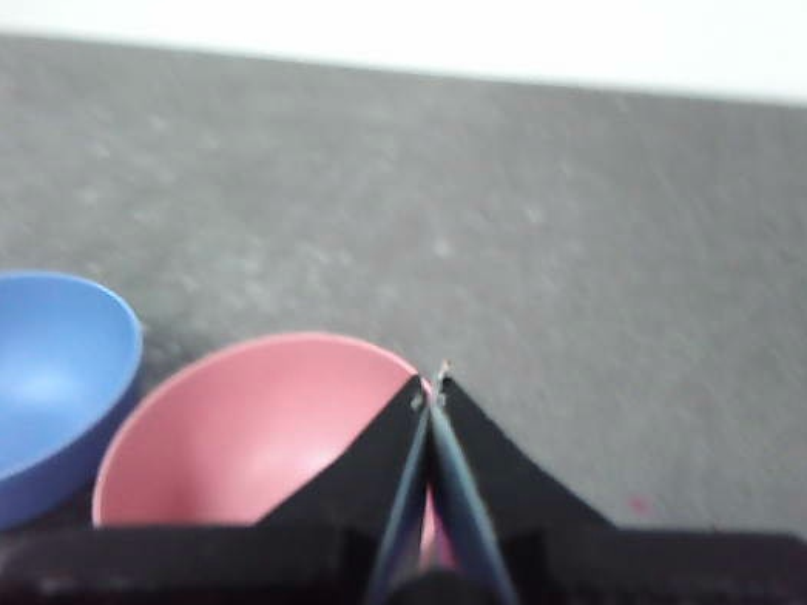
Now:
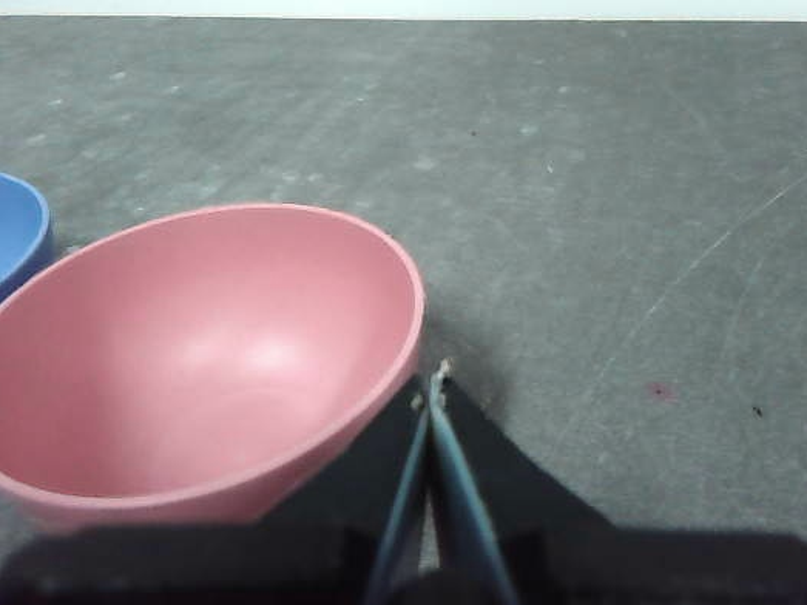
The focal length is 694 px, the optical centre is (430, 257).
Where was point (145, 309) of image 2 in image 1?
[222, 422]
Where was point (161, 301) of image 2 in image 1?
[234, 414]
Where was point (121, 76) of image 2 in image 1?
[159, 124]
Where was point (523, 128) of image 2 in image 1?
[530, 214]
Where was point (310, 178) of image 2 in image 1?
[343, 259]
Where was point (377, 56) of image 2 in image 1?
[397, 116]
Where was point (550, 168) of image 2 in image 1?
[553, 262]
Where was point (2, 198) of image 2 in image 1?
[92, 304]
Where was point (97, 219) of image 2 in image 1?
[155, 294]
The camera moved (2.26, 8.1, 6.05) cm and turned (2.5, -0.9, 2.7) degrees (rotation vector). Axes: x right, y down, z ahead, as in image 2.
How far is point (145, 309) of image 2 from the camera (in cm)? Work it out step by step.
Match in image 1: (222, 422)
Lens distortion: small
Without the rotation = (222, 422) rotated by (-2.5, 0.9, -2.7) degrees = (240, 463)
Shift in y = 463 - 309 = 154 px
Pixels from centre = 463 - 257 = 206 px
Depth = (focal length * move down - pixels from centre * move ahead) / shift = (694 * 8.1 - 206 * 6.05) / 154 = (5621.4 - 1246.3) / 154 = 4375.1 / 154 = 28.4 cm
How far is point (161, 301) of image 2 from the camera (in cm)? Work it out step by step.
Match in image 1: (234, 414)
Lens distortion: small
Without the rotation = (234, 414) rotated by (-2.5, 0.9, -2.7) degrees = (252, 454)
Shift in y = 454 - 301 = 153 px
Pixels from centre = 454 - 257 = 197 px
Depth = (focal length * move down - pixels from centre * move ahead) / shift = (694 * 8.1 - 197 * 6.05) / 153 = (5621.4 - 1191.85) / 153 = 4429.55 / 153 = 29.0 cm
